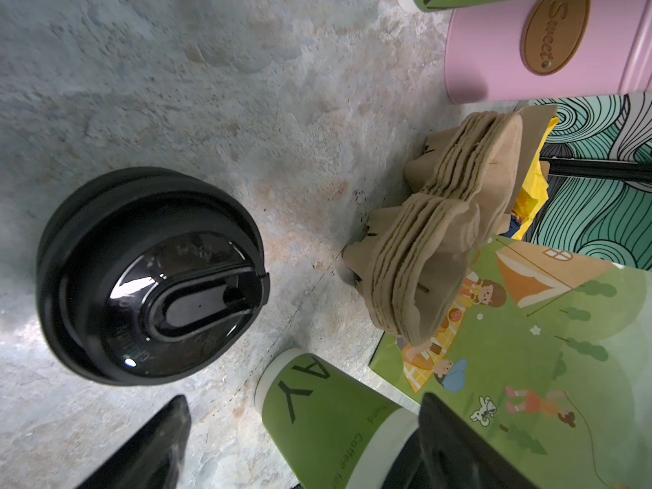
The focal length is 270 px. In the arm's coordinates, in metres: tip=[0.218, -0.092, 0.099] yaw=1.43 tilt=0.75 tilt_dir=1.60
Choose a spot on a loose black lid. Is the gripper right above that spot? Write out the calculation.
Loose black lid: pixel (150, 275)
Going straight down, the gripper lands at: (226, 334)
Offset right in the image ≈ -0.028 m
Offset up in the image ≈ 0.039 m
Image right, in the arm's axes = (cos(yaw), sin(yaw)) = (cos(1.43), sin(1.43)) = (0.140, 0.990)
Image up, in the arm's axes = (-sin(yaw), cos(yaw)) = (-0.990, 0.140)
Move = offset right · image right + offset up · image up = -0.028 · (0.140, 0.990) + 0.039 · (-0.990, 0.140) = (-0.043, -0.022) m
New position = tip + move = (0.218, -0.092) + (-0.043, -0.022) = (0.175, -0.114) m
Length of the move = √((-0.043)² + (-0.022)²) = 0.048 m
Lined up (within 0.02 m)? 0.048 ≥ 0.02, so no
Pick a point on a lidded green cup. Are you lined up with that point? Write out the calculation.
Lidded green cup: pixel (313, 417)
Going straight down, the gripper lands at: (226, 334)
Offset right in the image ≈ 0.050 m
Offset up in the image ≈ -0.081 m
Image right, in the arm's axes = (cos(yaw), sin(yaw)) = (cos(1.43), sin(1.43)) = (0.140, 0.990)
Image up, in the arm's axes = (-sin(yaw), cos(yaw)) = (-0.990, 0.140)
Move = offset right · image right + offset up · image up = 0.050 · (0.140, 0.990) + (-0.081) · (-0.990, 0.140) = (0.087, 0.038) m
New position = tip + move = (0.218, -0.092) + (0.087, 0.038) = (0.305, -0.054) m
Length of the move = √(0.087² + 0.038²) = 0.095 m
Lined up (within 0.02 m)? 0.095 ≥ 0.02, so no
